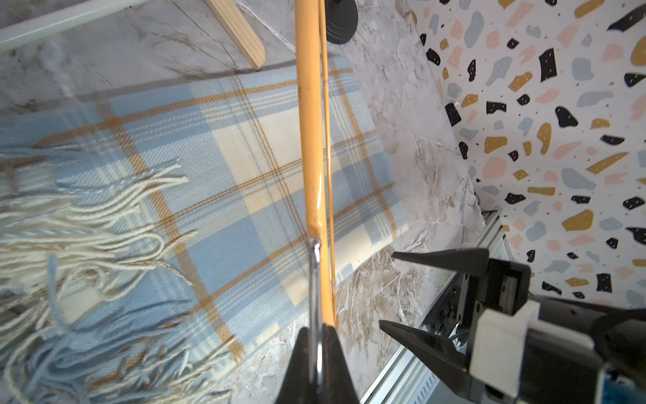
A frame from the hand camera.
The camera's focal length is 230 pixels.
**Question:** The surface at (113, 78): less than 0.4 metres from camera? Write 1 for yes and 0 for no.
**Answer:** 1

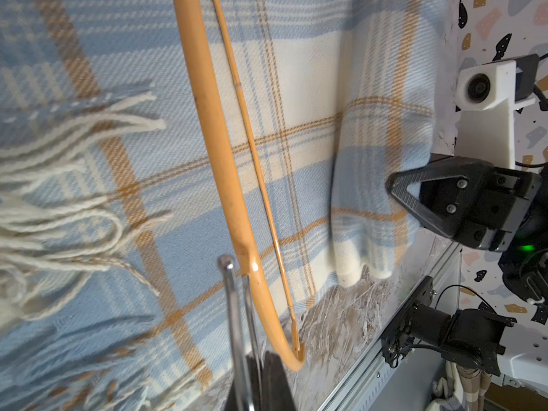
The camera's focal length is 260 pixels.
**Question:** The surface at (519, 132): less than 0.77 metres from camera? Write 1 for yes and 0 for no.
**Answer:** 1

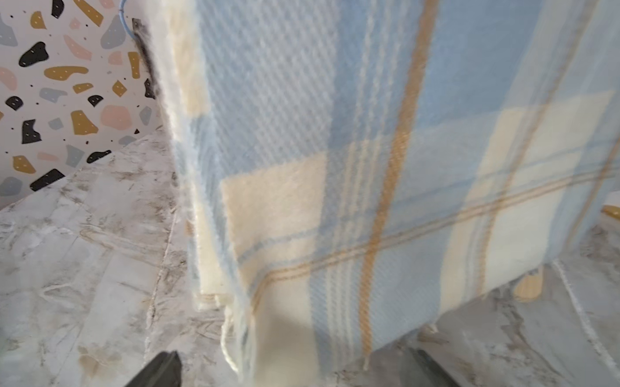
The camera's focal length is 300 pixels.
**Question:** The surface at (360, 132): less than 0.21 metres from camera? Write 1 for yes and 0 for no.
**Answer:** 1

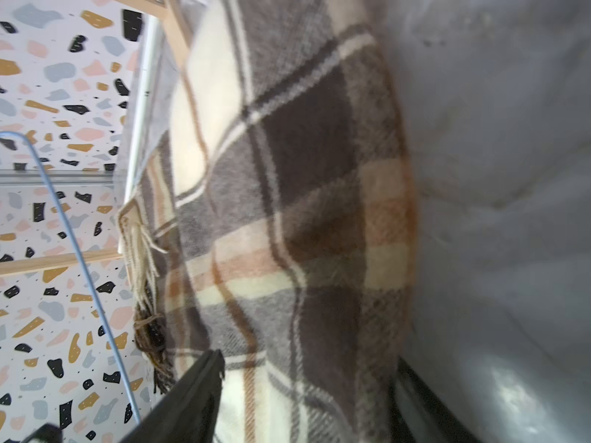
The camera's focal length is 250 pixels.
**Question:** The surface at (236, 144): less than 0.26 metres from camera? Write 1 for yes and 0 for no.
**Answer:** 1

